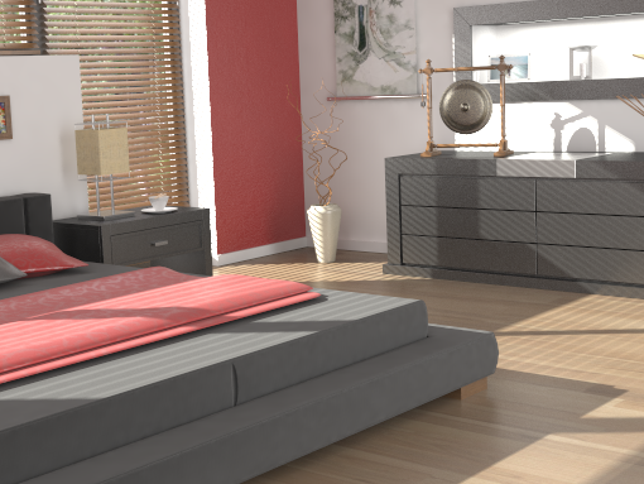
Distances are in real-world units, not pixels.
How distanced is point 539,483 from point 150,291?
144 cm

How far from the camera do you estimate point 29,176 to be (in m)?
5.16

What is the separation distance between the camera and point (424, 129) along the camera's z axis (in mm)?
6322

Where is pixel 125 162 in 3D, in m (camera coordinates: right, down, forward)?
(-0.93, -0.38, 5.23)

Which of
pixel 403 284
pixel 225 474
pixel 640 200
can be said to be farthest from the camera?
pixel 403 284

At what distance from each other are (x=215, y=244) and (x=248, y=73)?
3.31 ft

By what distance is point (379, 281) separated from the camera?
18.7 ft

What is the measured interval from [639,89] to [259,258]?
91.1 inches

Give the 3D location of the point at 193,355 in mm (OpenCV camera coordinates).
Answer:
(-345, 305, 2996)

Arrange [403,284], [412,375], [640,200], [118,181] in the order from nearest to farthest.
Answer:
[412,375], [640,200], [403,284], [118,181]

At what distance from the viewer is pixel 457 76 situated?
6.13 metres

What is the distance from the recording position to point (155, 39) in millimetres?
6094

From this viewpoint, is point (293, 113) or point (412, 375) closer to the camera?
point (412, 375)

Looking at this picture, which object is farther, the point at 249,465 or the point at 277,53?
the point at 277,53

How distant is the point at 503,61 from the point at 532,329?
5.42 ft

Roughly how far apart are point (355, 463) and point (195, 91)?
3.63 metres

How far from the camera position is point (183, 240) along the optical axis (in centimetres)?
538

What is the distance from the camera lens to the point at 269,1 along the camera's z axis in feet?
21.5

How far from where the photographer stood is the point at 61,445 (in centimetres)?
250

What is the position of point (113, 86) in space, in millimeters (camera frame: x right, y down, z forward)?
(-1110, -826, 5870)

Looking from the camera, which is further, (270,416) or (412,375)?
(412,375)

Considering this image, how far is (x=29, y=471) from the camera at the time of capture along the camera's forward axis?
2437mm

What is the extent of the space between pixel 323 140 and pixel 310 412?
3.37 meters
